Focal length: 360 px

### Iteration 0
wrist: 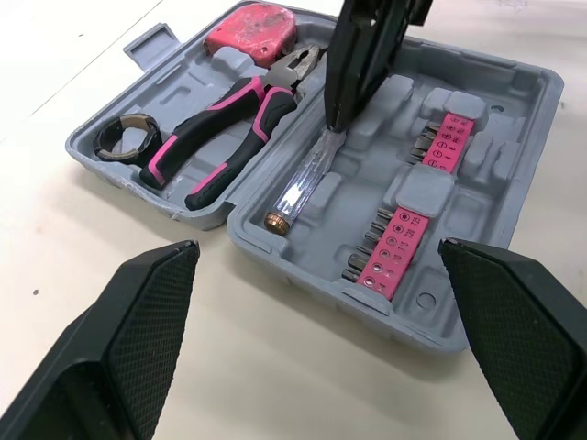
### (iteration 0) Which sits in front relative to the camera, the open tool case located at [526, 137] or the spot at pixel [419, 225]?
The spot at pixel [419, 225].


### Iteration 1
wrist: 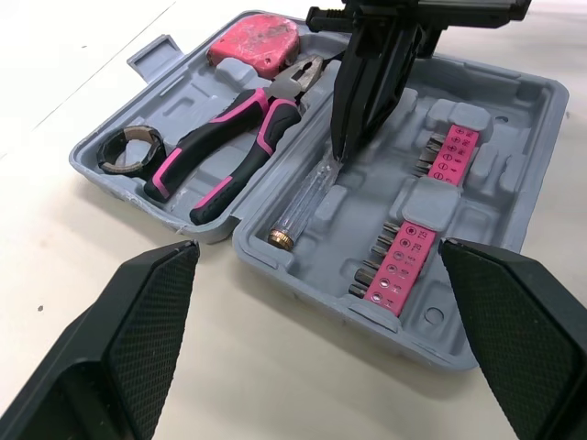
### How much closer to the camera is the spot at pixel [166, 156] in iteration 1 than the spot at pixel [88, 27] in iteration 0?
5.3in.

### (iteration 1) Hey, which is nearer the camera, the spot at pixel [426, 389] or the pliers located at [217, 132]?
The spot at pixel [426, 389].


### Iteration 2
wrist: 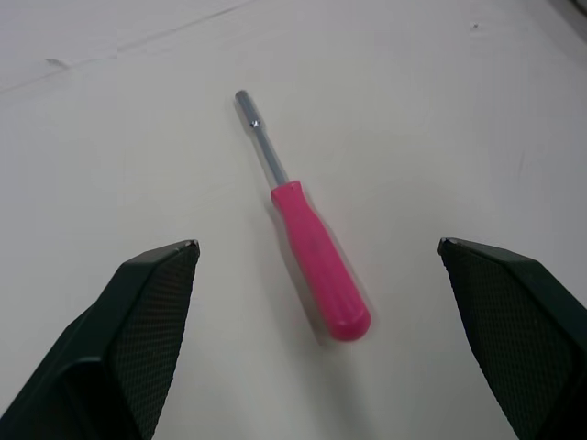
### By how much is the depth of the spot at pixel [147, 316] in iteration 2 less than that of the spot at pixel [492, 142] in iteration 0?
5.2in.


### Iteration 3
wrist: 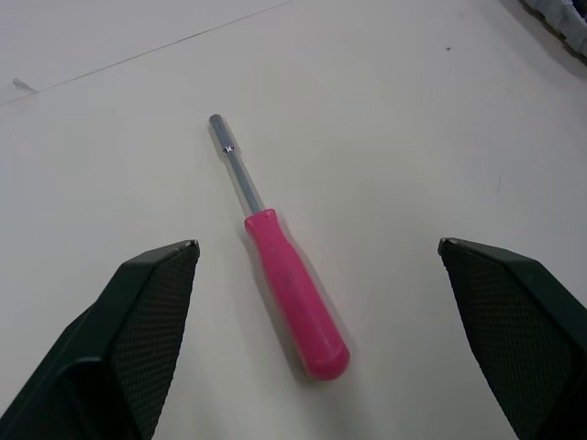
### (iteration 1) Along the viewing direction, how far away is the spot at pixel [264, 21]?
Approx. 11.4in.

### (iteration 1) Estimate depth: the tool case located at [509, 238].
Approx. 6.3in.

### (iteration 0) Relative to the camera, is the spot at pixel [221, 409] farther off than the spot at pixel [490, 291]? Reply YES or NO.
YES.

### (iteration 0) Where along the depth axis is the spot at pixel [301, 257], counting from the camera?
Approx. 7.0in.

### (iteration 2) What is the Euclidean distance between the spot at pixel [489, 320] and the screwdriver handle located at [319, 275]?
Approx. 3.6in.

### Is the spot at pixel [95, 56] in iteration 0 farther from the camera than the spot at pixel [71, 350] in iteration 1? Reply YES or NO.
YES.

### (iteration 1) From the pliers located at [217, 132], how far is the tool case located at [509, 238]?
Approx. 6.8in.

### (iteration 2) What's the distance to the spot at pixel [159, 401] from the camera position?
Approx. 2.9in.

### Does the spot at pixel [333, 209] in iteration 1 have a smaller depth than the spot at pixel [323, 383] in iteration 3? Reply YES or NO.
NO.

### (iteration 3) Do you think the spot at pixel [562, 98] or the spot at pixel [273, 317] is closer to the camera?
The spot at pixel [273, 317].

